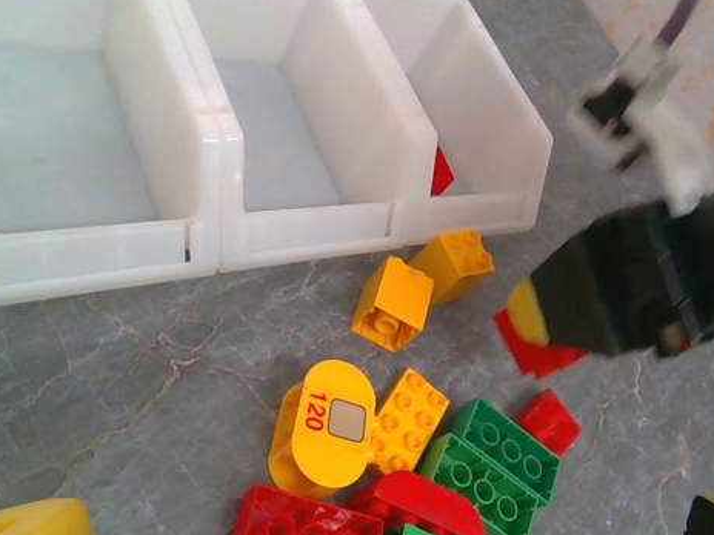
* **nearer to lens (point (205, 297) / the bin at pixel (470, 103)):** point (205, 297)
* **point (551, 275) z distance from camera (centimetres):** 29
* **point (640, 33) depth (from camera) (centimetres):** 80
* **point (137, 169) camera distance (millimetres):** 337
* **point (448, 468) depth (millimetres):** 307
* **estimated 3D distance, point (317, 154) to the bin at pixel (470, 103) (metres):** 0.12
